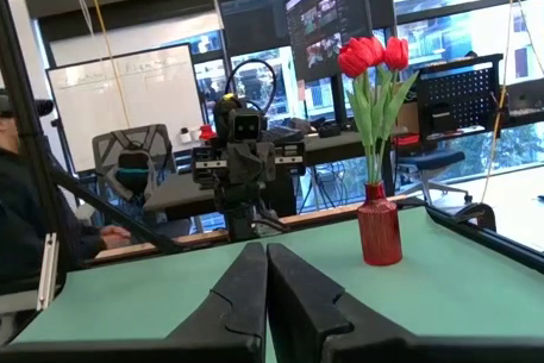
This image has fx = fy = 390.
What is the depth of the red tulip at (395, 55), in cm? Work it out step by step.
Real size ≈ 4.5 cm
Endpoints: (395, 38), (395, 69)
Apparent size = 69 − 38 = 31 px
Depth = focal length × real size / apparent size = 390 × 4.5 / 31 = 56.6 cm
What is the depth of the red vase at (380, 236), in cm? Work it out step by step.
Real size ≈ 12.5 cm
Endpoints: (373, 184), (384, 265)
Apparent size = √((384 − 373)² + (265 − 184)²) = 82 px
Depth = focal length × real size / apparent size = 390 × 12.5 / 82 = 59.5 cm
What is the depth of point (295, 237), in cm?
76.7
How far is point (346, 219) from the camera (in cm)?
83.6
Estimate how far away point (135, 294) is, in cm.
64.9
